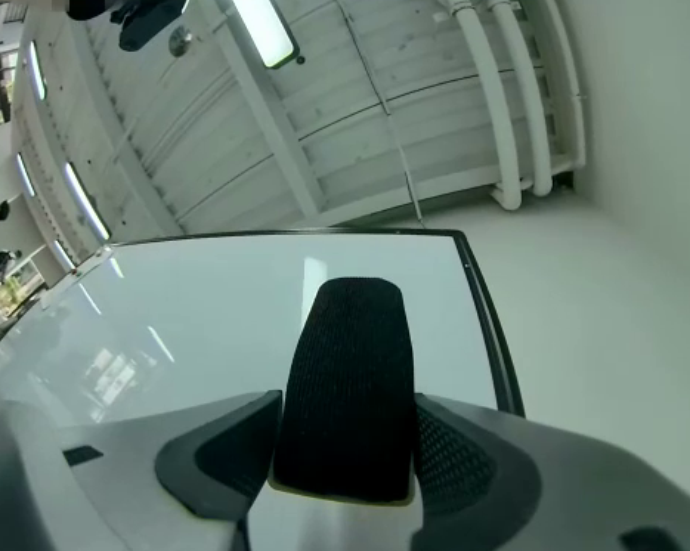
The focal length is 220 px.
Query: How far is pixel 432,306 away from pixel 305,297?
A: 9.1 cm
B: 13.1 cm
Result: B
Query: What depth does the camera see pixel 299,420 at?
A: 8.8 cm
B: 13.7 cm
Result: A
Query: what is distance of pixel 278,307 to the camera
A: 22.2 cm
B: 15.3 cm
Result: A
Query: What's the camera depth reading for pixel 432,306?
A: 73.1 cm
B: 11.7 cm
C: 39.7 cm
D: 21.6 cm
Result: D
